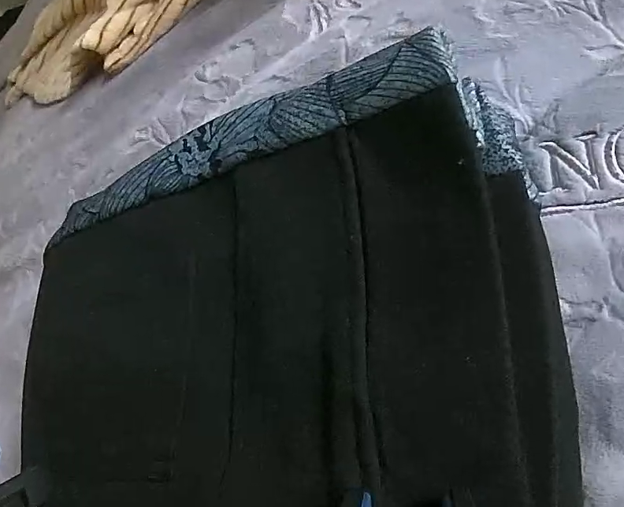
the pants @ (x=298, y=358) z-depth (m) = 0.148
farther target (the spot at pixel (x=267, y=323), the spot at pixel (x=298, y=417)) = spot at pixel (x=267, y=323)
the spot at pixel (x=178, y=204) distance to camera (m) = 0.216
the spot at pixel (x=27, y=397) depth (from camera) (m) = 0.229
